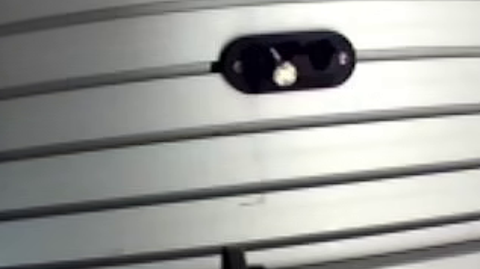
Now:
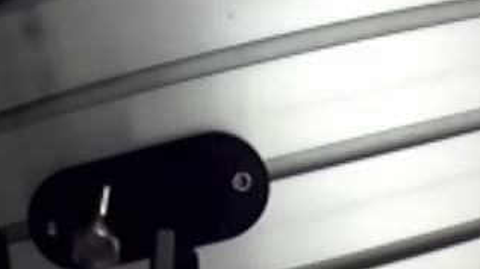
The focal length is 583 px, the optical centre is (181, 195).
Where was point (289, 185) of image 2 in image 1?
[362, 66]
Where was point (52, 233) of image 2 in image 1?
[236, 69]
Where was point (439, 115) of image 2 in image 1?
[442, 45]
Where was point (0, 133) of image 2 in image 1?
[210, 9]
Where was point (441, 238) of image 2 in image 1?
[434, 112]
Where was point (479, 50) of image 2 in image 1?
[467, 15]
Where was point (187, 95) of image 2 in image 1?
[318, 9]
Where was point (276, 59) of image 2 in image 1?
out of view
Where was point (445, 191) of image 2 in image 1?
[440, 85]
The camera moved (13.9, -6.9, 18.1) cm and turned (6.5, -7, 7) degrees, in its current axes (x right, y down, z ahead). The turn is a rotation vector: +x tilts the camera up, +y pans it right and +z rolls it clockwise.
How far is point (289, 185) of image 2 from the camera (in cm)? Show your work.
Match in image 1: (362, 66)
Lens distortion: too large to triangulate
Depth ≈ 24.6 cm
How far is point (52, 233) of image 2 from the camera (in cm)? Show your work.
Match in image 1: (236, 69)
Lens distortion: small
Without the rotation = (236, 69) rotated by (-6.5, 7, -7) degrees = (295, 125)
Disparity in x = 295 - 52 = 243 px
Pixels from centre = 295 - 181 = 114 px
Depth = (focal length · move right - pixels from centre · move ahead) / disparity = (583 · 13.9 - 114 · 18.1) / 243 = (8103.7 - 2063.4) / 243 = 6040.3 / 243 = 24.9 cm
